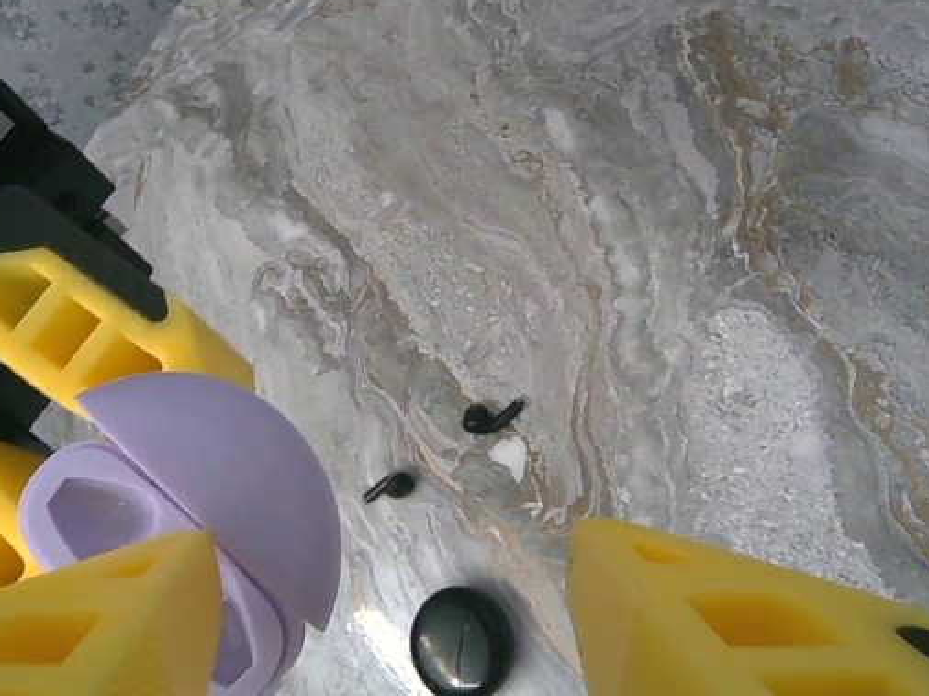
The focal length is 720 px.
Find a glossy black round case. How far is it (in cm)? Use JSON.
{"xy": [459, 645], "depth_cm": 31.5}
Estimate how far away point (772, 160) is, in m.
0.328
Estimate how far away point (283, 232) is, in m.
0.493
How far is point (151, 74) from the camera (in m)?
0.659
